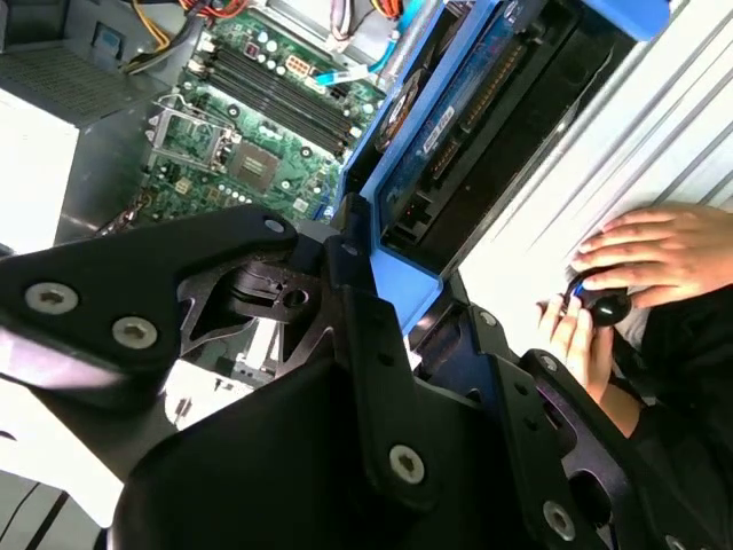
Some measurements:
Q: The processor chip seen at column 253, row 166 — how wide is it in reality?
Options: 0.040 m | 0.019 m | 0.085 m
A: 0.040 m
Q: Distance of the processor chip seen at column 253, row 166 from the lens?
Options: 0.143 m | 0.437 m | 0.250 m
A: 0.437 m
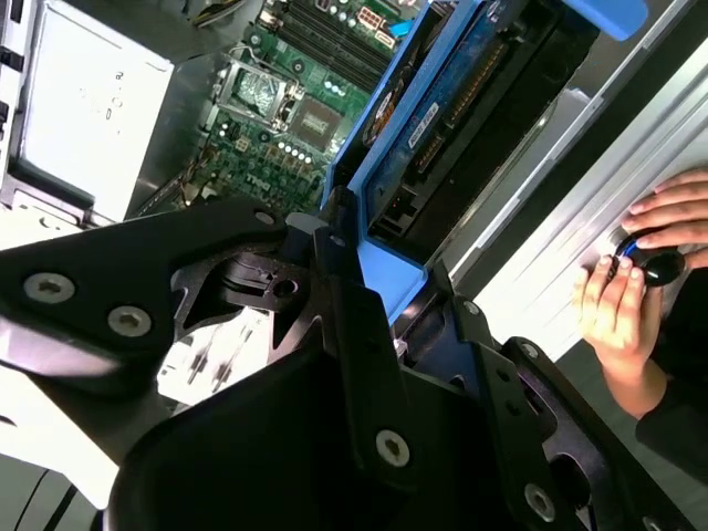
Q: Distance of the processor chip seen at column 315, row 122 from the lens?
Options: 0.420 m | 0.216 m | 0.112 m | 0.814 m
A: 0.420 m
